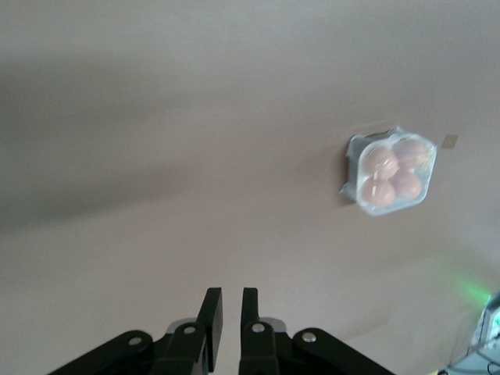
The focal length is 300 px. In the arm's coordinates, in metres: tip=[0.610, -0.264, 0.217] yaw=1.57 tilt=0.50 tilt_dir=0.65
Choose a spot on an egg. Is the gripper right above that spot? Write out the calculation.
Egg: at (377, 191)
Going straight down, the gripper lands at: (182, 162)
Offset right in the image ≈ 0.246 m
Offset up in the image ≈ -0.061 m
Image right, in the arm's axes = (cos(yaw), sin(yaw)) = (cos(1.57), sin(1.57)) = (0.001, 1.000)
Image up, in the arm's axes = (-sin(yaw), cos(yaw)) = (-1.000, 0.001)
Move = offset right * image right + offset up * image up = 0.246 * (0.001, 1.000) + (-0.061) * (-1.000, 0.001) = (0.061, 0.246) m
Goal = tip + move = (0.610, -0.264) + (0.061, 0.246) = (0.671, -0.018) m
Distance to move = sqrt(0.061^2 + 0.246^2) = 0.253 m
Lined up (within 0.02 m)? 0.253 >= 0.02, so no
